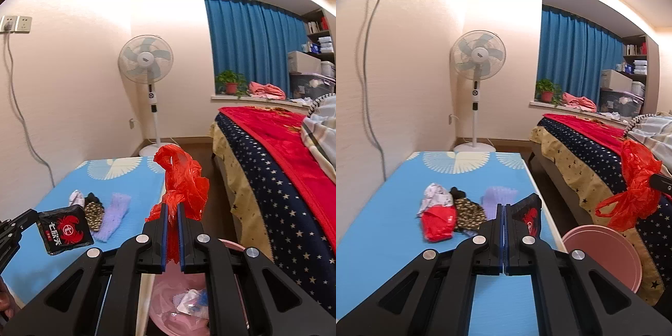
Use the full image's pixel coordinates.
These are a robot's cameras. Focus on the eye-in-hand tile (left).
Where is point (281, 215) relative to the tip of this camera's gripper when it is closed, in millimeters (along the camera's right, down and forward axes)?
(201, 49, 96)

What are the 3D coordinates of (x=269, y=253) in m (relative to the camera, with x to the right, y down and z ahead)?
(0.204, 0.172, 0.238)

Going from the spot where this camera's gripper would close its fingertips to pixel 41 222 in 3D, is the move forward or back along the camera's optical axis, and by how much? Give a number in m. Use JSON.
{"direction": "forward", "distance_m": 0.039}

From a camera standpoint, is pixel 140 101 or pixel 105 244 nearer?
pixel 105 244

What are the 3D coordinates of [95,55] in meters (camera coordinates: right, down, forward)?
(-0.455, -0.700, 0.732)

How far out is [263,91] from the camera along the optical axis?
1343mm

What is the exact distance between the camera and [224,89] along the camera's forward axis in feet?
5.14

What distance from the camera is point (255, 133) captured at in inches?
18.60

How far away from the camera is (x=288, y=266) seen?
167 millimetres

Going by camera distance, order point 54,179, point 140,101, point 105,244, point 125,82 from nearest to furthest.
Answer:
point 105,244
point 54,179
point 125,82
point 140,101

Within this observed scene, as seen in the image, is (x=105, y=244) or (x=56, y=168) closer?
(x=105, y=244)

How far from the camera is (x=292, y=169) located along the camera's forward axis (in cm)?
25.3

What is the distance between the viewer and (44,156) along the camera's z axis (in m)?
0.48

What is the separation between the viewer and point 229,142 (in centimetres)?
64.3

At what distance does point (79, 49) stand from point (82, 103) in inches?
12.68

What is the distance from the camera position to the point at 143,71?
1111 millimetres

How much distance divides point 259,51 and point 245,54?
23.0cm

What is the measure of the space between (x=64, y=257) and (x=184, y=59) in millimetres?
1634

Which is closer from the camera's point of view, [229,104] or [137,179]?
[137,179]

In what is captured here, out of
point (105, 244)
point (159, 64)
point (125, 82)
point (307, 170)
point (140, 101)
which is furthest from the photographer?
point (140, 101)

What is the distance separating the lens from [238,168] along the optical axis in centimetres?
49.9

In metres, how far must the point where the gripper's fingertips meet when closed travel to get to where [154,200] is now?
0.30

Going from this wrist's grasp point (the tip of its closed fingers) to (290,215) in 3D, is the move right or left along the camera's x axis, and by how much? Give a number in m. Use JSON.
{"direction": "right", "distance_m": 0.201}

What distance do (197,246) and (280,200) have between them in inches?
10.14

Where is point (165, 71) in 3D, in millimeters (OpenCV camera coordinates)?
(-26, -785, 1128)

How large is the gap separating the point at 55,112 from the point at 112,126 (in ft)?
1.79

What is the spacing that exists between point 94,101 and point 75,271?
0.96m
